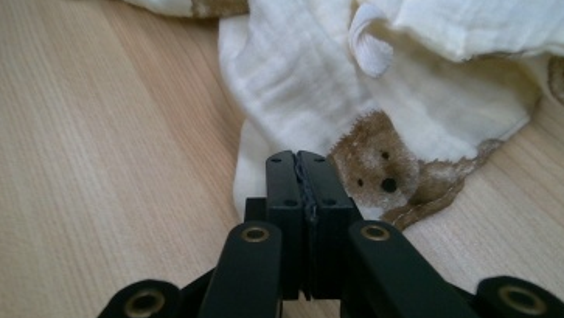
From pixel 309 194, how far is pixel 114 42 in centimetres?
12.2

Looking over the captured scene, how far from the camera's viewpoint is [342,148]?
0.362 feet

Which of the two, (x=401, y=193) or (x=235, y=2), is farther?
(x=235, y=2)

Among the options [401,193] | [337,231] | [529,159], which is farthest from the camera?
[529,159]

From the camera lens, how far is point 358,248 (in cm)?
6.5

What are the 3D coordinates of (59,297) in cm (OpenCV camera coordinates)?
(-7.3, 4.5, 10.7)

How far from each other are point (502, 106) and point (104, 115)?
0.156m

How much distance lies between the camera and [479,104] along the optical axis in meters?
0.133

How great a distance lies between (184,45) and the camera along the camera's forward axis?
14.7cm

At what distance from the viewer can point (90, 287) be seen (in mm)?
108

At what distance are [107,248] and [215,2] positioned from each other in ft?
0.360

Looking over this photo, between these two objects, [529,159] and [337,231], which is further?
[529,159]

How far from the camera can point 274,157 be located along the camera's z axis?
9.9cm

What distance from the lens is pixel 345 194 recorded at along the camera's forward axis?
0.079m

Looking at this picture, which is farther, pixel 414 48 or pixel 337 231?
pixel 414 48

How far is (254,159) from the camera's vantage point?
109 millimetres

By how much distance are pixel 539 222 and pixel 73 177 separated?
0.164 metres

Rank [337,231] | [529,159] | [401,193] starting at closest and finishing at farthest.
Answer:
1. [337,231]
2. [401,193]
3. [529,159]

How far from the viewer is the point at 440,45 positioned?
0.429 feet

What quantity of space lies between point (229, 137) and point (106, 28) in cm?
8.6

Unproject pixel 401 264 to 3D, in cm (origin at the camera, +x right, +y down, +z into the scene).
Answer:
(2.1, 1.9, 6.0)

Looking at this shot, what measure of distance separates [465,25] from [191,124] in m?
0.109

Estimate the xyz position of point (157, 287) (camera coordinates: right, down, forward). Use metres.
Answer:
(-0.022, 0.023, 0.058)
